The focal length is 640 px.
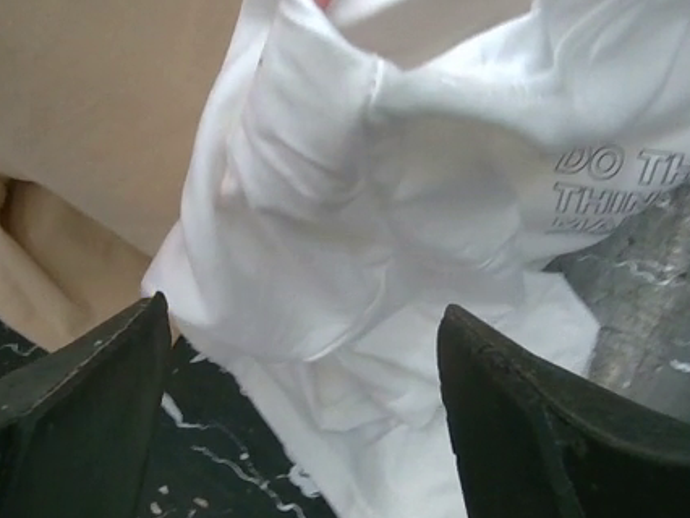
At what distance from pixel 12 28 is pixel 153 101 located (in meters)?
0.049

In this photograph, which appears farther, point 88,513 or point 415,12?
point 415,12

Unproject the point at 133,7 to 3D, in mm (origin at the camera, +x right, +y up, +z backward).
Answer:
(-57, 67, -164)

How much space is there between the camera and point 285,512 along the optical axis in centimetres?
36.0

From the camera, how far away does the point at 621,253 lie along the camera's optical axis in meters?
0.354

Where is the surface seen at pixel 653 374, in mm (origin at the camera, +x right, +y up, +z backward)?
(162, -61, -344)

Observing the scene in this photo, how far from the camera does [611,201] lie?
242 mm

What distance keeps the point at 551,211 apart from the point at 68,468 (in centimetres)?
19.4

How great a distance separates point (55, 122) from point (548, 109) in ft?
0.414

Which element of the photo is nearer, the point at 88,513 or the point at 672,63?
the point at 88,513

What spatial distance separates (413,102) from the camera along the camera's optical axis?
0.380ft

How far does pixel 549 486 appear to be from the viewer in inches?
3.22

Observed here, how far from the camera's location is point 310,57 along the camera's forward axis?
111mm

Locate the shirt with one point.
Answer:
(447,138)

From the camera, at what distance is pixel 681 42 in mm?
184

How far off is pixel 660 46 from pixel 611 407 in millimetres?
134

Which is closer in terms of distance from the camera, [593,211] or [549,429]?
[549,429]

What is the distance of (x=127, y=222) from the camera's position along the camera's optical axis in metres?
0.221
